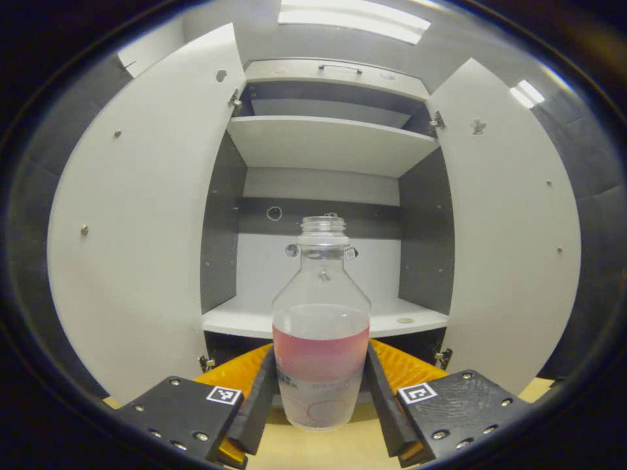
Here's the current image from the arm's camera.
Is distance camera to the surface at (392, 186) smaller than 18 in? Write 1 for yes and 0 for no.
0
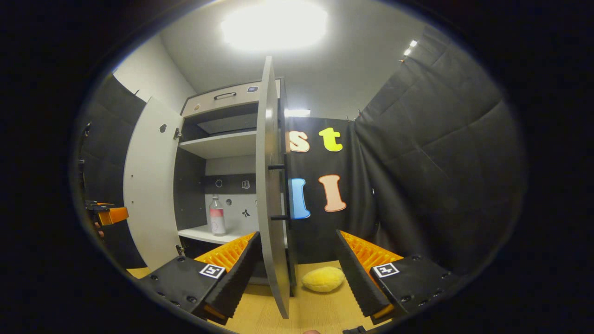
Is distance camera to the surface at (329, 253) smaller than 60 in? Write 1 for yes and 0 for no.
1
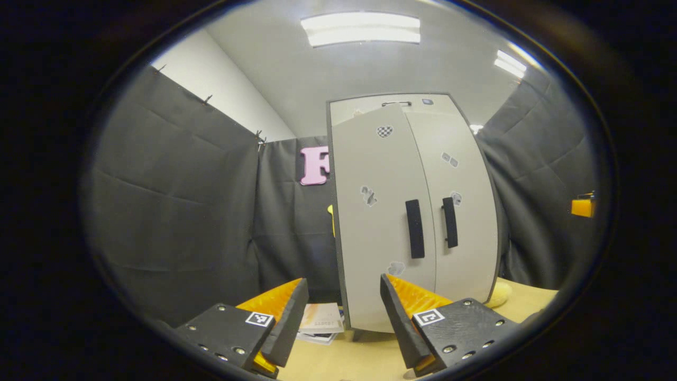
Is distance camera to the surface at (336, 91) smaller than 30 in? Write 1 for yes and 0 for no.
0
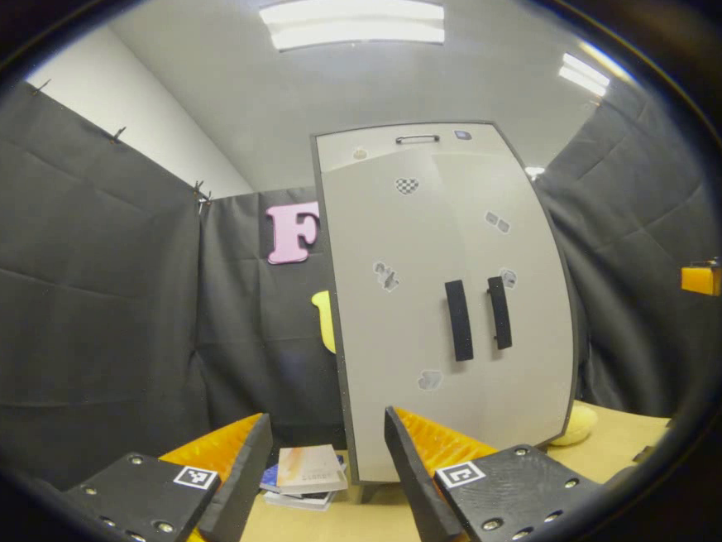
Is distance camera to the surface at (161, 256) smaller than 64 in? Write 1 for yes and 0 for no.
1
